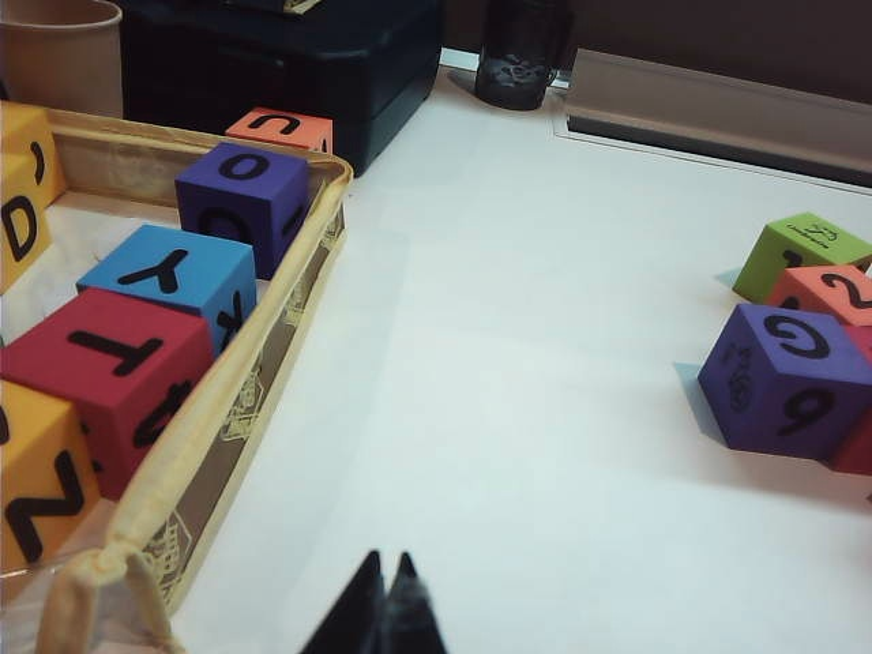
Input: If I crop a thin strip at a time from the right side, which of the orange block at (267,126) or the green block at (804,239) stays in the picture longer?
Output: the orange block
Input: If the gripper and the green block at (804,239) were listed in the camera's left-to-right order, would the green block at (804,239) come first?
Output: no
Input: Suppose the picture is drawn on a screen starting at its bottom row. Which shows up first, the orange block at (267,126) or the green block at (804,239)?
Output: the green block
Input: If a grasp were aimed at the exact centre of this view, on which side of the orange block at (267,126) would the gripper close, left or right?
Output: right
